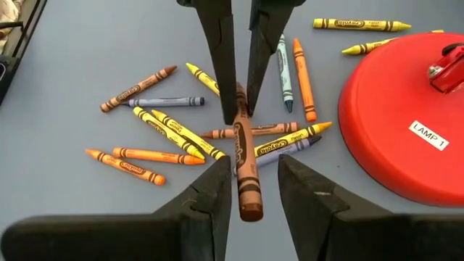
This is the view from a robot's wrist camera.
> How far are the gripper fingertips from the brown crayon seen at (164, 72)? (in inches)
7.2 in
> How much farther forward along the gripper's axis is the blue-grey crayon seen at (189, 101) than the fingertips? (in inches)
5.3 in
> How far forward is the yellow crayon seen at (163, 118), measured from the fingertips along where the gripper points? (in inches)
5.0 in
